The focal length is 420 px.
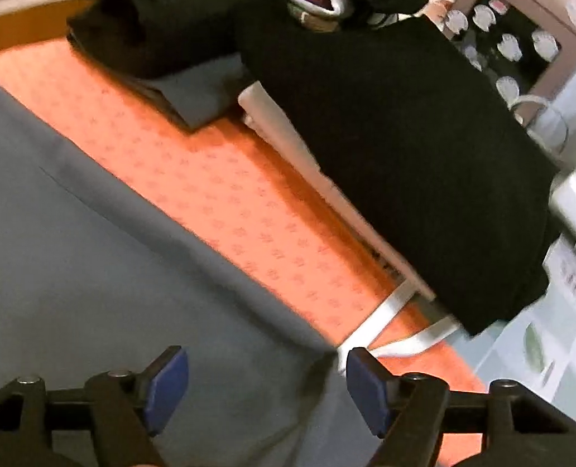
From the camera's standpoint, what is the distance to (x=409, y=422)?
0.240ft

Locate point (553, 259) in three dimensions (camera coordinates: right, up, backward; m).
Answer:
(0.397, -0.033, -0.531)

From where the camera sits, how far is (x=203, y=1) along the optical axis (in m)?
0.355

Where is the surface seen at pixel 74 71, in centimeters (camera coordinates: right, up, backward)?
(-24.1, 19.0, -40.8)

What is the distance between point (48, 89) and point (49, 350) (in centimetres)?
30.5

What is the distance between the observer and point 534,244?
0.296 meters

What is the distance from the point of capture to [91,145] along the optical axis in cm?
34.8

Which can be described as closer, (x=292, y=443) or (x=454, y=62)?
(x=292, y=443)

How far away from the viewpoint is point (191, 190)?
14.04 inches

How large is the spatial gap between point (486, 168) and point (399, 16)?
0.865ft

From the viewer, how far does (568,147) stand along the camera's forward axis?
2.456ft

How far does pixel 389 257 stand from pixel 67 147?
0.916 ft

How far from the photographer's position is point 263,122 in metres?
0.384

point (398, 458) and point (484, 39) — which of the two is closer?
point (398, 458)

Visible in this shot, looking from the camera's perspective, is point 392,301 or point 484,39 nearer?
point 392,301

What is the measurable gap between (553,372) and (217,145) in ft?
1.465

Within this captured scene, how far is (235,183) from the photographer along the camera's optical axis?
1.246ft

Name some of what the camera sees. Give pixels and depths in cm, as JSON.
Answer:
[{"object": "dispenser", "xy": [519, 48], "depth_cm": 66.1}, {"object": "orange tablecloth", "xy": [223, 194], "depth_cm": 36.6}]
